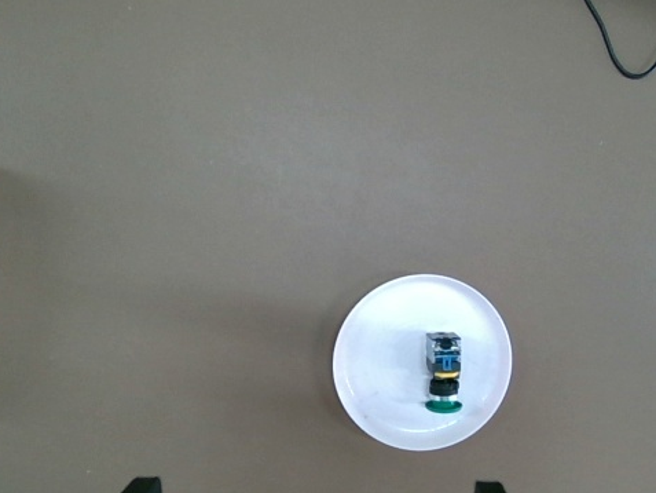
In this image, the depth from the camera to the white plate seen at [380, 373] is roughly 0.554 metres.
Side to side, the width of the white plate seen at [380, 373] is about 0.183 metres.
